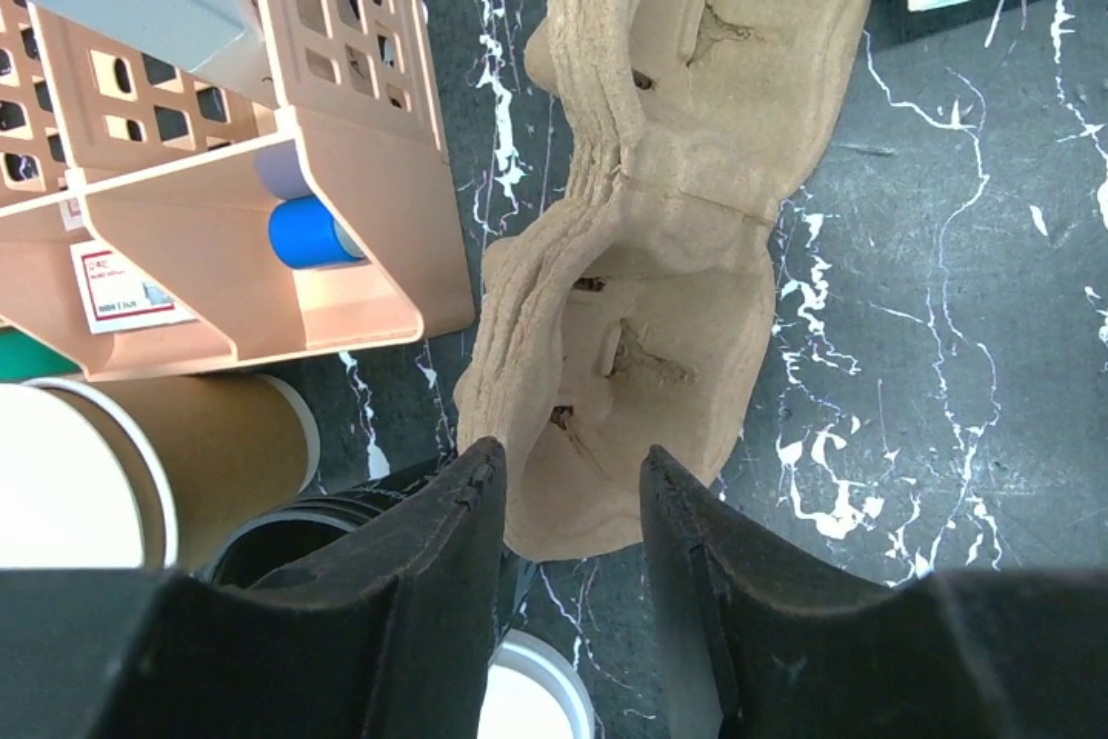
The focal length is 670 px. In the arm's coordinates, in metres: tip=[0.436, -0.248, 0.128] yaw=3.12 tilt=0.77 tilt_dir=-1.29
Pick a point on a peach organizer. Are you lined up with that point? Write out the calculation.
Peach organizer: at (356, 170)
Spot straight below the gripper: (643, 390)
Gap right in the image ≈ -0.081 m
Gap up in the image ≈ 0.071 m
Image right, in the arm's axes = (cos(yaw), sin(yaw)) = (cos(3.12), sin(3.12)) = (-1.000, 0.022)
Image up, in the arm's axes = (-sin(yaw), cos(yaw)) = (-0.022, -1.000)
Move = gap right * image right + gap up * image up = -0.081 * (-1.000, 0.022) + 0.071 * (-0.022, -1.000) = (0.079, -0.073) m
Target = tip + move = (0.436, -0.248) + (0.079, -0.073) = (0.515, -0.321) m
Distance to move = sqrt(0.079^2 + (-0.073)^2) = 0.108 m
Lined up (within 0.02 m)? 0.108 >= 0.02, so no
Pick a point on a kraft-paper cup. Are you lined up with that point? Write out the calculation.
Kraft-paper cup: at (225, 447)
Spot straight below the gripper: (643, 390)
Gap right in the image ≈ -0.148 m
Gap up in the image ≈ -0.023 m
Image right, in the arm's axes = (cos(yaw), sin(yaw)) = (cos(3.12), sin(3.12)) = (-1.000, 0.022)
Image up, in the arm's axes = (-sin(yaw), cos(yaw)) = (-0.022, -1.000)
Move = gap right * image right + gap up * image up = -0.148 * (-1.000, 0.022) + (-0.023) * (-0.022, -1.000) = (0.149, 0.020) m
Target = tip + move = (0.436, -0.248) + (0.149, 0.020) = (0.585, -0.228) m
Distance to move = sqrt(0.149^2 + 0.020^2) = 0.150 m
Lined up (within 0.02 m)? 0.150 >= 0.02, so no
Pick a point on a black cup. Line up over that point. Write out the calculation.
Black cup: at (287, 542)
Spot straight below the gripper: (643, 390)
Gap right in the image ≈ -0.092 m
Gap up in the image ≈ -0.039 m
Image right, in the arm's axes = (cos(yaw), sin(yaw)) = (cos(3.12), sin(3.12)) = (-1.000, 0.022)
Image up, in the arm's axes = (-sin(yaw), cos(yaw)) = (-0.022, -1.000)
Move = gap right * image right + gap up * image up = -0.092 * (-1.000, 0.022) + (-0.039) * (-0.022, -1.000) = (0.093, 0.037) m
Target = tip + move = (0.436, -0.248) + (0.093, 0.037) = (0.529, -0.211) m
Distance to move = sqrt(0.093^2 + 0.037^2) = 0.100 m
Lined up before moving (within 0.02 m)? 0.100 >= 0.02, so no
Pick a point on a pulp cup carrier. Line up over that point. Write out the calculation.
Pulp cup carrier: at (664, 231)
Spot straight below the gripper: (643, 390)
Gap right in the image ≈ 0.014 m
Gap up in the image ≈ 0.051 m
Image right, in the arm's axes = (cos(yaw), sin(yaw)) = (cos(3.12), sin(3.12)) = (-1.000, 0.022)
Image up, in the arm's axes = (-sin(yaw), cos(yaw)) = (-0.022, -1.000)
Move = gap right * image right + gap up * image up = 0.014 * (-1.000, 0.022) + 0.051 * (-0.022, -1.000) = (-0.015, -0.051) m
Target = tip + move = (0.436, -0.248) + (-0.015, -0.051) = (0.421, -0.299) m
Distance to move = sqrt((-0.015)^2 + (-0.051)^2) = 0.053 m
Lined up before moving (within 0.02 m)? 0.053 >= 0.02, so no
